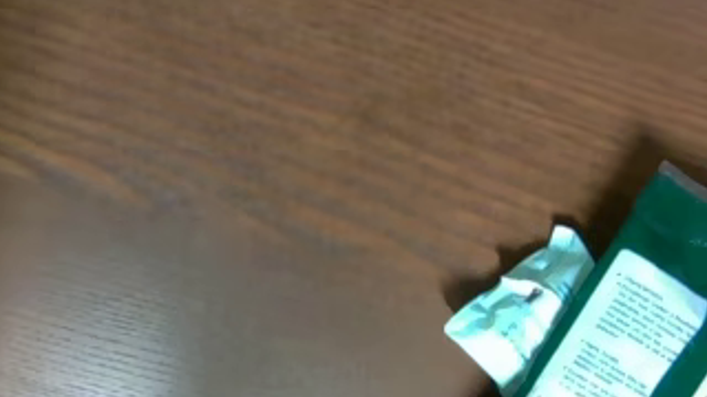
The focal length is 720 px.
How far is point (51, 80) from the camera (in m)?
0.361
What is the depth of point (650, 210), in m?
0.336
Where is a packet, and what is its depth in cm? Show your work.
Position in the image: (500, 327)
Opposite edges: (477, 361), (591, 259)
Span in the image = √((591 - 477)² + (361 - 259)²) = 153 px
Physical span ≈ 7.6 cm
Depth = focal length · physical span / span in the image = 720 · 7.6 / 153 = 35.8 cm
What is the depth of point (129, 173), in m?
0.368
